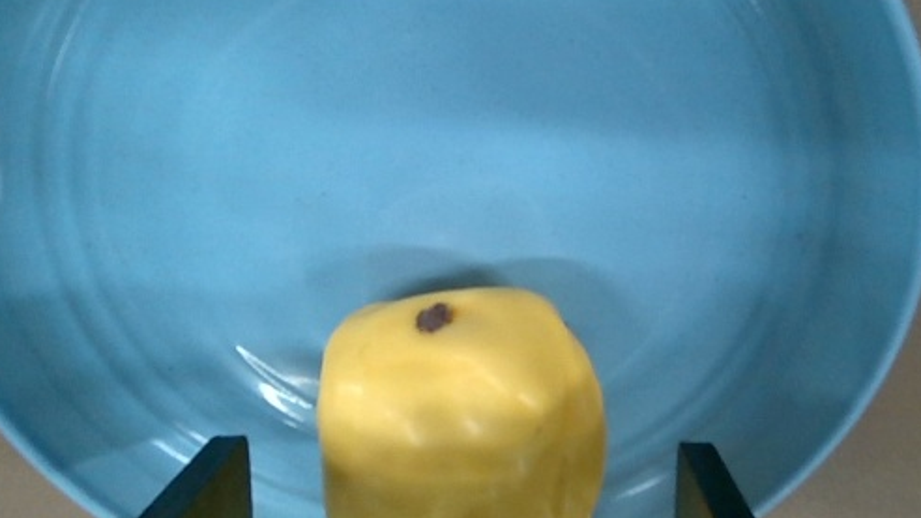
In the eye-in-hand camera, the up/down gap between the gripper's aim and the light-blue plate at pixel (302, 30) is 9 cm up.
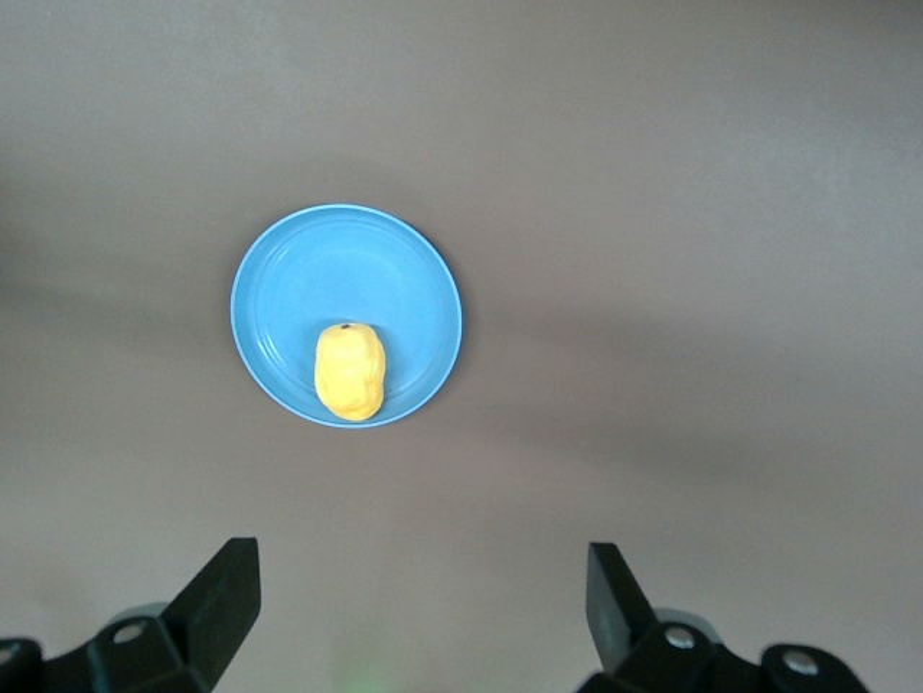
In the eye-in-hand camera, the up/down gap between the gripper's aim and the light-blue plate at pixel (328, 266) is 9 cm up.
